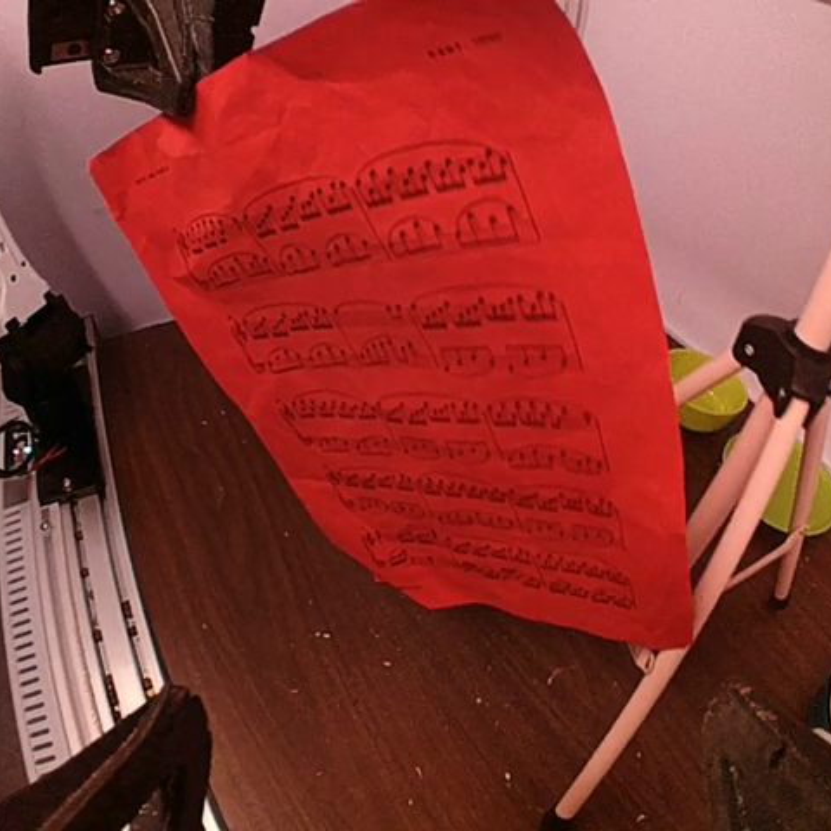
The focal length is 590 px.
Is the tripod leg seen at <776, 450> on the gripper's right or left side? I'd say right.
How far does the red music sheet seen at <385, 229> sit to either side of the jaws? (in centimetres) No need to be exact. It's 2 cm left.
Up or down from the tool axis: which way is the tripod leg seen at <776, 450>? Go down.
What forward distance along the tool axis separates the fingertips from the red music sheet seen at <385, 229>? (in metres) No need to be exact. 0.10 m forward.
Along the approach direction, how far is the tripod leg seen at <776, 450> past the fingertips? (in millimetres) Around 145 mm forward.
